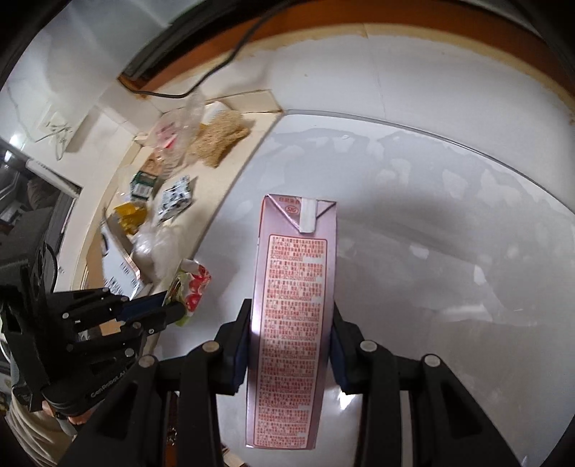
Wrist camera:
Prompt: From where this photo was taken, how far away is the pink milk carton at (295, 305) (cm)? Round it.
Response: 9 cm

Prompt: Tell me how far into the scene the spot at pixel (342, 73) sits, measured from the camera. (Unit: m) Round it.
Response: 0.16 m

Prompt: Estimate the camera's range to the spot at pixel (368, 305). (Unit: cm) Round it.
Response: 16 cm

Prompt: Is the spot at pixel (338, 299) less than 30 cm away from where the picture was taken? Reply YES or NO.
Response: YES

